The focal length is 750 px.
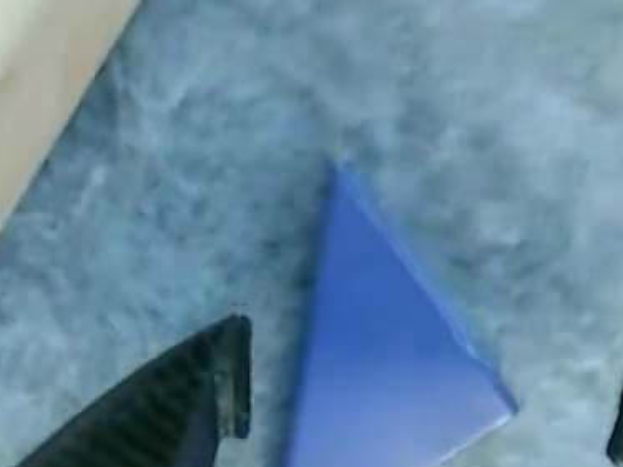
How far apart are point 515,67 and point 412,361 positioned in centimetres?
4.9

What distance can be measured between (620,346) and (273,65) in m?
0.073

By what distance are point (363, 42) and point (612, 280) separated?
0.183 feet

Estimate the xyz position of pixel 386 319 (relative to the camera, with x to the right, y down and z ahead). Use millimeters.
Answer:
(12, 14, 119)

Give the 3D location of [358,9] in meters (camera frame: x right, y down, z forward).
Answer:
(0.007, -0.034, 0.113)

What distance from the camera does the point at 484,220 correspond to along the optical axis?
0.120 meters

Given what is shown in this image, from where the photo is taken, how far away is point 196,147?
116 millimetres

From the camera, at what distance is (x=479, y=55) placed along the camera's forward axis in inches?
4.51

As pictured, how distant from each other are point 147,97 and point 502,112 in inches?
2.17

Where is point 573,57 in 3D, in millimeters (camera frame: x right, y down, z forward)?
(40, -27, 115)

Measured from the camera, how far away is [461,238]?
120 mm

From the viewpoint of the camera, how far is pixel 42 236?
118 mm

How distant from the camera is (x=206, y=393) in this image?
106 millimetres

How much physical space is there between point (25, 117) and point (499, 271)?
7.7 centimetres

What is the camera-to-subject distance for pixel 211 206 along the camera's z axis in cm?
11.7

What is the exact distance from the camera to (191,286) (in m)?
0.120

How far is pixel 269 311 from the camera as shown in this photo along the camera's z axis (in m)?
0.121

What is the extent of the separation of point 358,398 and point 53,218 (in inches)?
2.20
